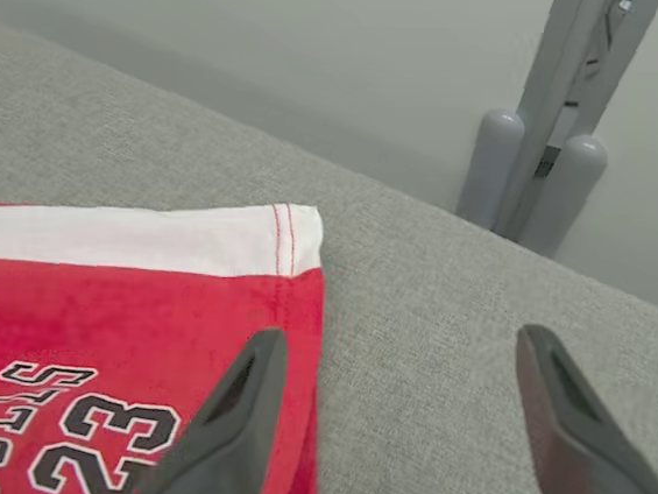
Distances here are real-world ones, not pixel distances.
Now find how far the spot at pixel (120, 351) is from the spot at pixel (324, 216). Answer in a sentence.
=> A straight line from the spot at pixel (324, 216) to the spot at pixel (120, 351) would be 10.7 centimeters long.
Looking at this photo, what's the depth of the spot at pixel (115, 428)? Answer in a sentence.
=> The range from the camera to the spot at pixel (115, 428) is 18.9 centimeters.
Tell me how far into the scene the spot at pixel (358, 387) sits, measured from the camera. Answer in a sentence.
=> The spot at pixel (358, 387) is at a depth of 22.2 centimeters.
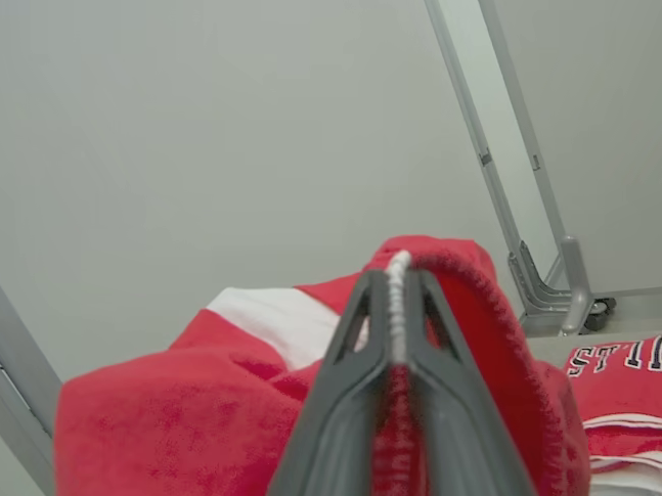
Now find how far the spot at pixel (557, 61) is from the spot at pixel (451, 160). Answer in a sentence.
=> A straight line from the spot at pixel (451, 160) to the spot at pixel (557, 61) would be 28.9 centimeters long.
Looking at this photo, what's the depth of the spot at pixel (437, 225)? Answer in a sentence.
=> The range from the camera to the spot at pixel (437, 225) is 99.0 centimeters.
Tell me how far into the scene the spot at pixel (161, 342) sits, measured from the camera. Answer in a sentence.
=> The spot at pixel (161, 342) is at a depth of 62.2 centimeters.
